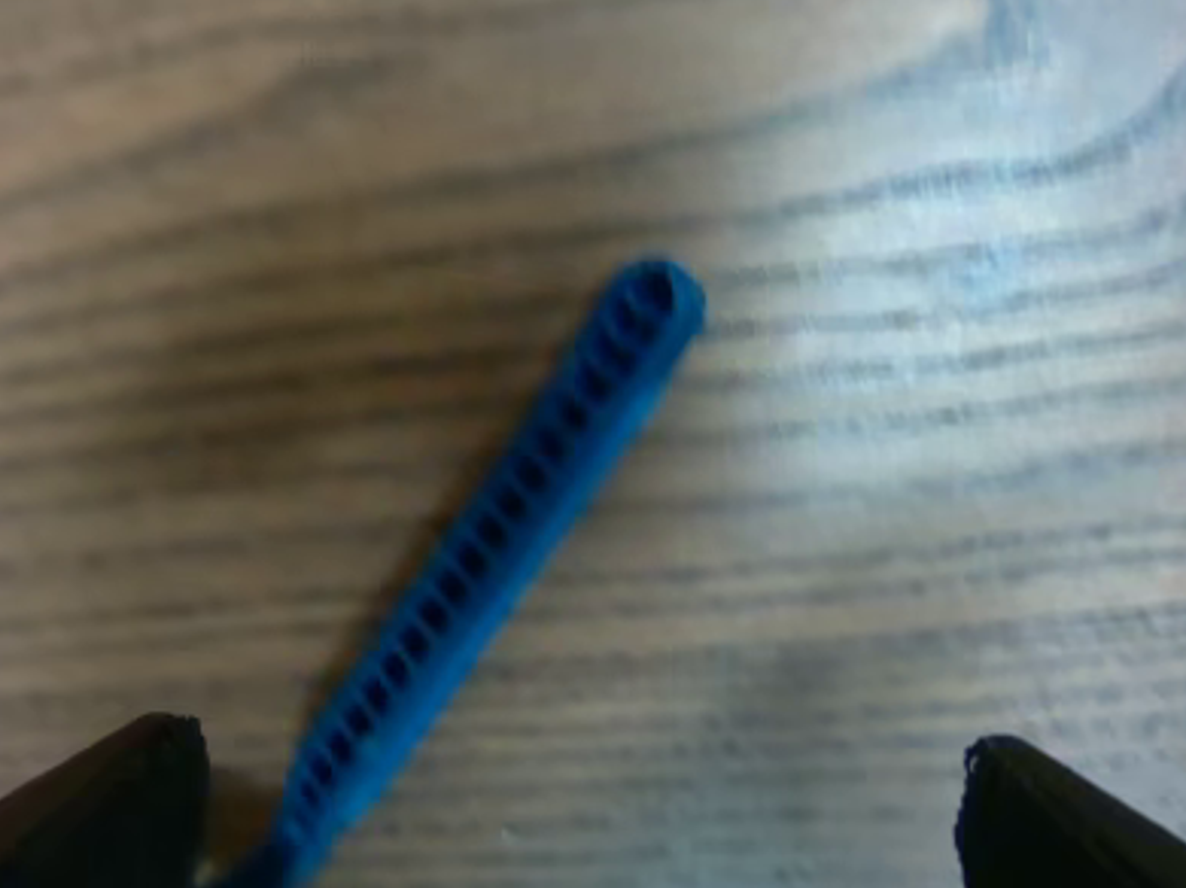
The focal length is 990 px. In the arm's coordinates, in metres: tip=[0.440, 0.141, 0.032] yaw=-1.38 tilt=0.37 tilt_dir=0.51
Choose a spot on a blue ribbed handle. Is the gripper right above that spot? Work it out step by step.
Blue ribbed handle: pixel (612, 375)
Spot straight below the gripper: (607, 643)
Gap right in the picture ≈ 0.001 m
Gap up in the picture ≈ 0.037 m
Picture right, in the arm's axes = (cos(yaw), sin(yaw)) = (cos(-1.38), sin(-1.38)) = (0.190, -0.982)
Picture up, in the arm's axes = (-sin(yaw), cos(yaw)) = (0.982, 0.190)
Move = gap right × picture right + gap up × picture up = 0.001 × (0.190, -0.982) + 0.037 × (0.982, 0.190) = (0.037, 0.006) m
New position = tip + move = (0.440, 0.141) + (0.037, 0.006) = (0.477, 0.147) m
Distance to move = √(0.037² + 0.006²) = 0.037 m
Lined up (within 0.02 m)? 0.037 ≥ 0.02, so no
